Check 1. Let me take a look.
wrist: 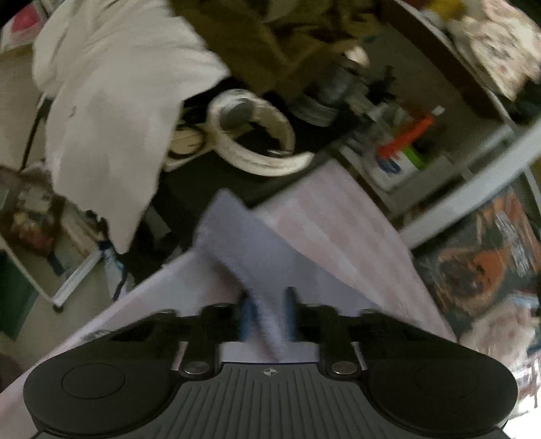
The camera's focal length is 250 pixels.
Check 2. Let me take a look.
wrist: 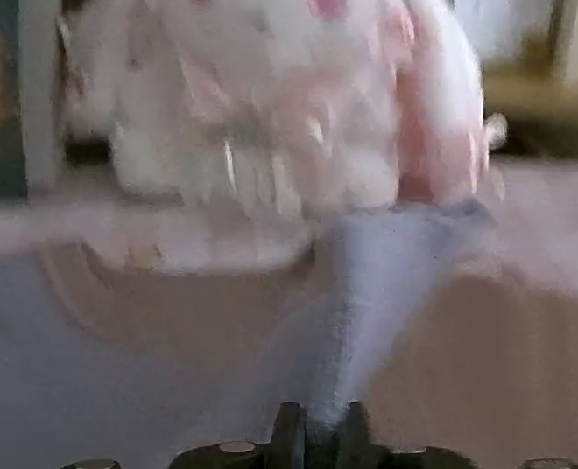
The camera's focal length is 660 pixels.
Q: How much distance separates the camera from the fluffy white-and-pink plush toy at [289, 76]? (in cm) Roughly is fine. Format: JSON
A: {"answer_cm": 31}
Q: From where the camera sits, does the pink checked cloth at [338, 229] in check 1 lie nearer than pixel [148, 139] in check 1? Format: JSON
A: {"answer": false}
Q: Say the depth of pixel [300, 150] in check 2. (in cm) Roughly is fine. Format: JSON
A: {"answer_cm": 32}
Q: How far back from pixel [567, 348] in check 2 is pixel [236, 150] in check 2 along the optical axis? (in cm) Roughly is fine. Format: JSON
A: {"answer_cm": 7}
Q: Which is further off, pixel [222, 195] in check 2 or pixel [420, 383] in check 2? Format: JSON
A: {"answer": "pixel [222, 195] in check 2"}
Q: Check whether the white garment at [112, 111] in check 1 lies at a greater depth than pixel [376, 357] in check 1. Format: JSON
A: {"answer": true}
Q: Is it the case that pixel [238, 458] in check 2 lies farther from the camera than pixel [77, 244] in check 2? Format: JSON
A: {"answer": false}
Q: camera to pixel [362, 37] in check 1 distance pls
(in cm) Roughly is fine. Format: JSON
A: {"answer_cm": 24}
